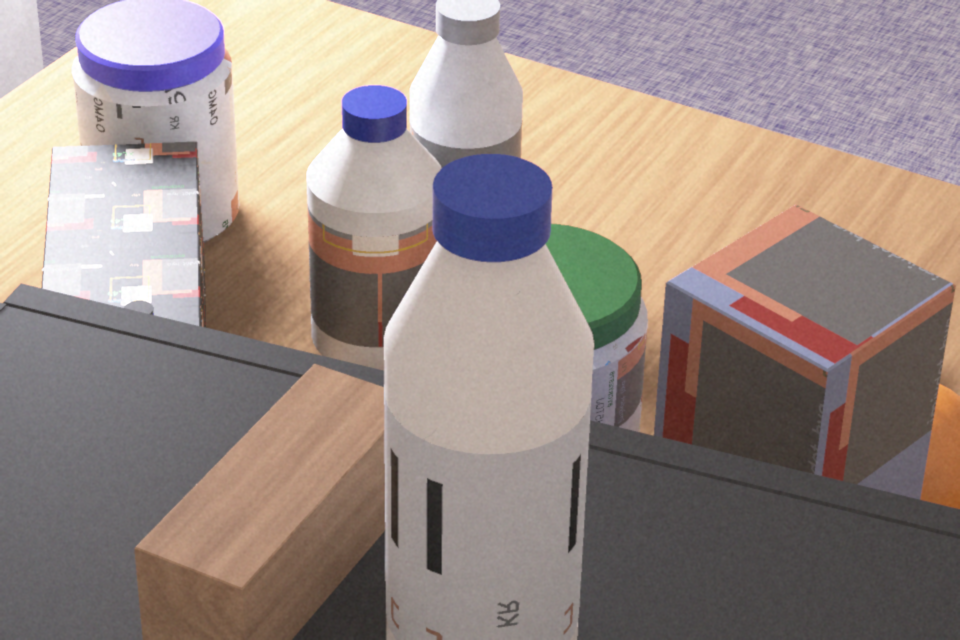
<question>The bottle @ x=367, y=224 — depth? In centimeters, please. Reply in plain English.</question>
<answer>Around 107.0cm.</answer>
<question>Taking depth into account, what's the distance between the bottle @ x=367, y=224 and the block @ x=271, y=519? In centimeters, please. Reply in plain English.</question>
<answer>About 42.0cm, straight-line.</answer>
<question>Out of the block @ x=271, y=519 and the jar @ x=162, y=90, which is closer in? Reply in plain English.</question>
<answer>The block, it seems.</answer>
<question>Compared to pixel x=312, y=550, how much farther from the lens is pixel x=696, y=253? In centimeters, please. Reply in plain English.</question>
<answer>It's 53.3cm deeper.</answer>
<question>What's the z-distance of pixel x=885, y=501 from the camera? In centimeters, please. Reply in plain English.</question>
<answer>73.3cm.</answer>
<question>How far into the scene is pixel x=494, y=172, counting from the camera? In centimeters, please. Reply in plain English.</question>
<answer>The camera is 58.9cm from pixel x=494, y=172.</answer>
